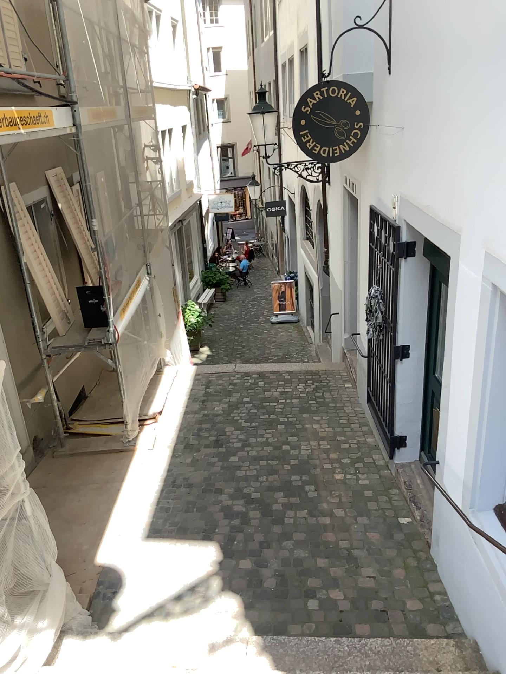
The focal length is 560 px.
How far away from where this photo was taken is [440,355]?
444 cm

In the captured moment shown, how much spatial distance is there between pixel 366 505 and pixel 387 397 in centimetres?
97

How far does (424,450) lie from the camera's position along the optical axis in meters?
4.77

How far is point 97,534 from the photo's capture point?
4.29 metres

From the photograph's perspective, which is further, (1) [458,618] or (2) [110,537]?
(2) [110,537]

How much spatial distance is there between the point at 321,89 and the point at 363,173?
3.10 ft

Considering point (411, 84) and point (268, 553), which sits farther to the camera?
point (268, 553)

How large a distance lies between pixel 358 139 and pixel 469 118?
6.39 feet

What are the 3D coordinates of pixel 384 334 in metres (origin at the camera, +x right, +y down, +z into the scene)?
(1.13, -0.01, 4.84)

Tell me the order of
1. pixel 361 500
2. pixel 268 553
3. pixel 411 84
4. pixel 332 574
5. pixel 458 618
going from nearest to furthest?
pixel 458 618
pixel 411 84
pixel 332 574
pixel 268 553
pixel 361 500

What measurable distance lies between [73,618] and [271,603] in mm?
1191

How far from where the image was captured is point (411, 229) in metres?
4.25

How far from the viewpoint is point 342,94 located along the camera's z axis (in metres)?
4.31

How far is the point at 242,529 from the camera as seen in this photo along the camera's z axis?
432 cm

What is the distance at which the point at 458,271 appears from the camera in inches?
114

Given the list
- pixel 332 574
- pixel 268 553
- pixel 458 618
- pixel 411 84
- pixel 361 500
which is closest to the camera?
pixel 458 618

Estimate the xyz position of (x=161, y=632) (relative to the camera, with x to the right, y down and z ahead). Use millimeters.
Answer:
(-538, 1714, 3229)

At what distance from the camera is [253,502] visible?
4672mm

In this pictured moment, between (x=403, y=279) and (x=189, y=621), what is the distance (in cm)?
288

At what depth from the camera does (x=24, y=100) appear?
12.1 feet

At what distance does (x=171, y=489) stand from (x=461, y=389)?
115 inches

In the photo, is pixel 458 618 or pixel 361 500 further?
pixel 361 500

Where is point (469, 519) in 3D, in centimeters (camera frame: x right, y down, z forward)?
(115, 99, 300)
